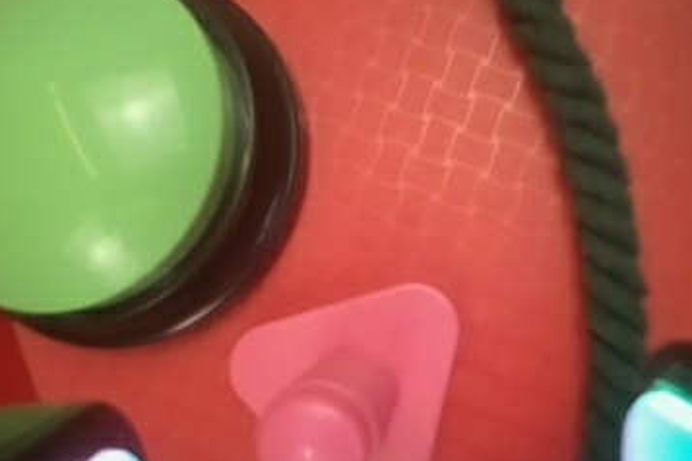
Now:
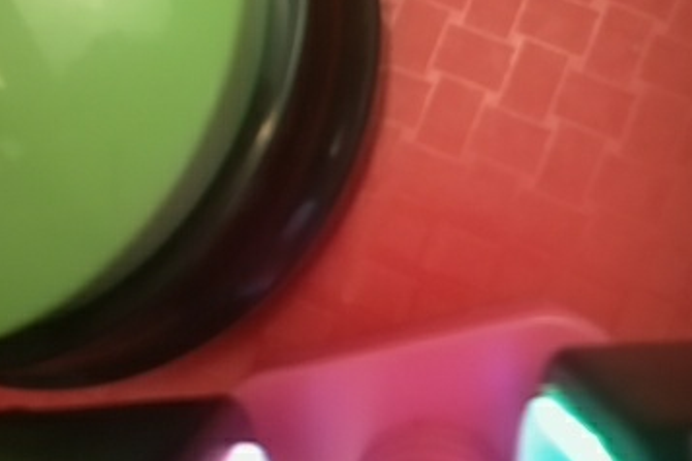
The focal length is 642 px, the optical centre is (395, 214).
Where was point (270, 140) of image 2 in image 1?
[237, 205]
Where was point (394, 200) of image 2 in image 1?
[316, 234]
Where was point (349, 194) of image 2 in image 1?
[289, 232]
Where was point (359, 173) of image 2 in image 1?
[295, 219]
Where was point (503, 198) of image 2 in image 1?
[381, 231]
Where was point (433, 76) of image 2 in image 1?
[338, 159]
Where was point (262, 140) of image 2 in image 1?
[232, 201]
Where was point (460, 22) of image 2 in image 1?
[354, 126]
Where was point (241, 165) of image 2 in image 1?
[221, 214]
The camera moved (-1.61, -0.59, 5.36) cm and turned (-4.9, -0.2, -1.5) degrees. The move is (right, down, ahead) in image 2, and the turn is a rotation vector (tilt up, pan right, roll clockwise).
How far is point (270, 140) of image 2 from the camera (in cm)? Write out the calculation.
In image 1: (237, 205)
Lens distortion: small
Corrected for the turn = (237, 205) rotated by (4.9, 0.2, 1.5) degrees = (240, 146)
Shift in x = 240 - 270 = -30 px
Pixels from centre = 240 - 395 = -155 px
Depth = (focal length · move right - pixels from centre · move ahead) / shift = (642 · (-1.61) - (-155) · 5.36) / (-30) = (-1033.62 - (-830.8)) / (-30) = -202.82 / (-30) = 6.8 cm
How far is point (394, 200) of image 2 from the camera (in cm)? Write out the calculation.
In image 1: (316, 234)
Lens distortion: small
Corrected for the turn = (316, 234) rotated by (4.9, 0.2, 1.5) degrees = (318, 177)
Shift in x = 318 - 394 = -76 px
Pixels from centre = 318 - 395 = -77 px
Depth = (focal length · move right - pixels from centre · move ahead) / shift = (642 · (-1.61) - (-77) · 5.36) / (-76) = (-1033.62 - (-412.72)) / (-76) = -620.9 / (-76) = 8.2 cm
